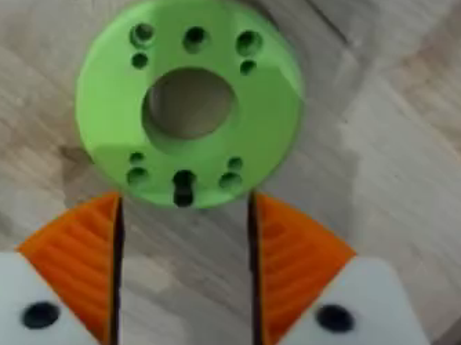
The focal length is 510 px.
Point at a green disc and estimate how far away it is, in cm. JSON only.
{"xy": [188, 32], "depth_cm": 18.6}
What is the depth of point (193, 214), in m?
0.241
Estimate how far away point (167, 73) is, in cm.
20.5
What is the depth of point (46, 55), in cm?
20.4
